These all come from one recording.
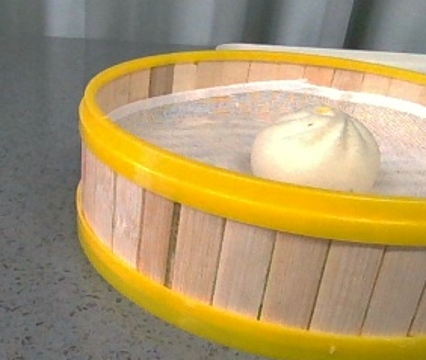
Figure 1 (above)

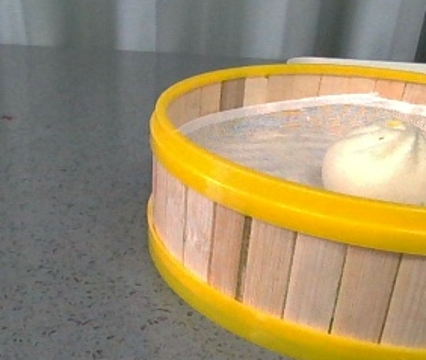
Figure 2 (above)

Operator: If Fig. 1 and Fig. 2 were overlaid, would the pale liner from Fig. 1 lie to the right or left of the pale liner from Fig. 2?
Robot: Left.
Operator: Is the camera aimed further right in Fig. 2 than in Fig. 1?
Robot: No.
